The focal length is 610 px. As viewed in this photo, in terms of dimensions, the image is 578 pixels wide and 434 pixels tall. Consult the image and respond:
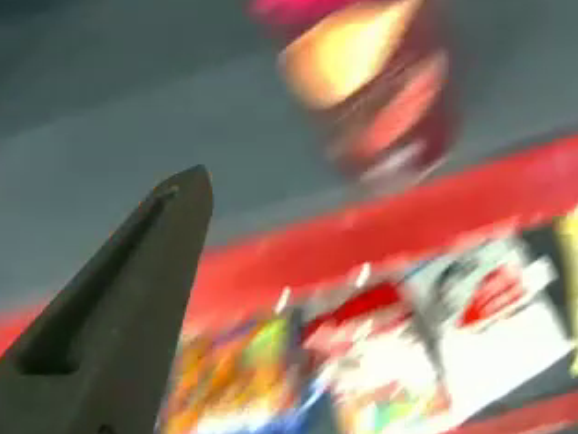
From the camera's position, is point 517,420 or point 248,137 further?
point 517,420

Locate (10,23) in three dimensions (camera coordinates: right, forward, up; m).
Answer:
(-0.223, 0.544, 0.158)

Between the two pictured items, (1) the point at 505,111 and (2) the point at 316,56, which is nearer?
(2) the point at 316,56

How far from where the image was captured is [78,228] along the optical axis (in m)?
0.358

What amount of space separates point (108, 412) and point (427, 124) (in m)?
0.215

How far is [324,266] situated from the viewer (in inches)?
12.56

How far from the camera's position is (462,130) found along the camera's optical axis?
0.974ft

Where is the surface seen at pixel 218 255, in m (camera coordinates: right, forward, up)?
(-0.034, 0.321, -0.020)

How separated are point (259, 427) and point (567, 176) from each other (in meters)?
0.477

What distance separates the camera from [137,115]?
1.330 feet

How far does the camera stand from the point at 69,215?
369 millimetres

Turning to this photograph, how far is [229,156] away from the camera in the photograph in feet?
1.152

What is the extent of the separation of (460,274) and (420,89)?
1.436 feet

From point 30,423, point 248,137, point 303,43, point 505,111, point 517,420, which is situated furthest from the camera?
point 517,420

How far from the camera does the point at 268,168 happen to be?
0.334m

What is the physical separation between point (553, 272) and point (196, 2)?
1.542ft

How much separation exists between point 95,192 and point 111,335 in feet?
0.979

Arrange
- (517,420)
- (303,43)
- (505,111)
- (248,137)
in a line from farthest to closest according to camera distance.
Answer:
(517,420) > (248,137) > (505,111) > (303,43)

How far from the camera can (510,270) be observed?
2.090 feet

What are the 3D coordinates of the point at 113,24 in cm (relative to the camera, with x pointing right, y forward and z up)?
(-12.9, 48.8, 14.5)

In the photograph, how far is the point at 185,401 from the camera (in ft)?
2.313

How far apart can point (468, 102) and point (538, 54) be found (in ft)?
0.162

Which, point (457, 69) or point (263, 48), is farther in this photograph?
point (263, 48)
